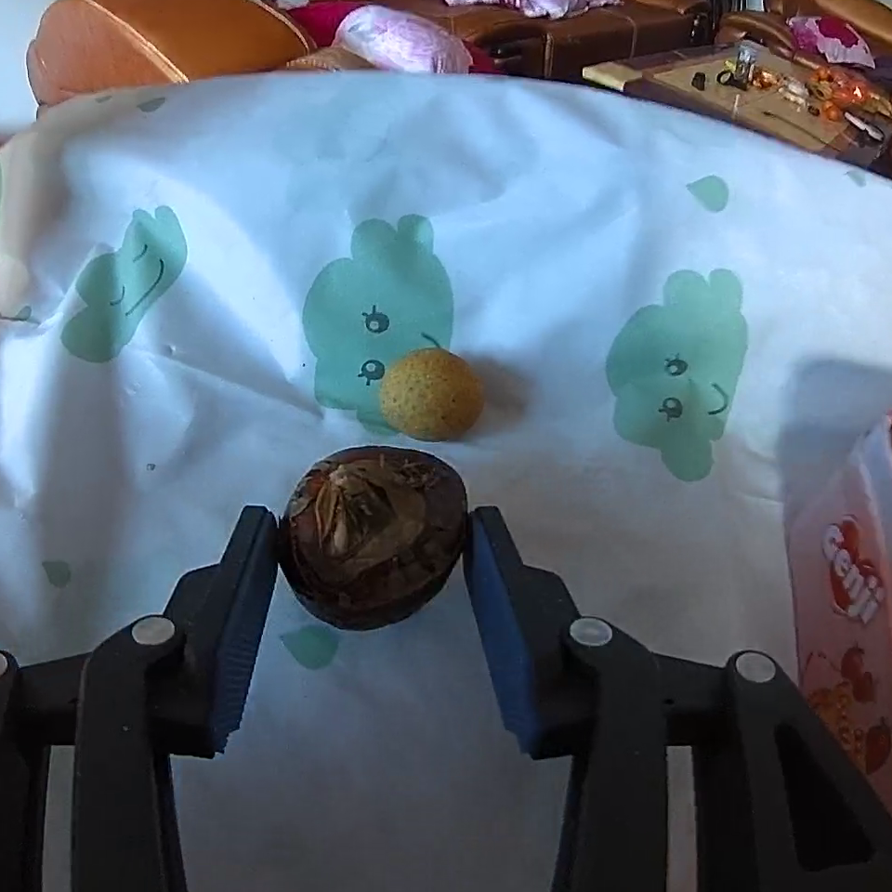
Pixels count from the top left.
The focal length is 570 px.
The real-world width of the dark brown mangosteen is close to 4 cm.
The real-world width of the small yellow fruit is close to 3 cm.
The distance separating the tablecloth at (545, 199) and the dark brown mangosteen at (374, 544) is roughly 11 cm.
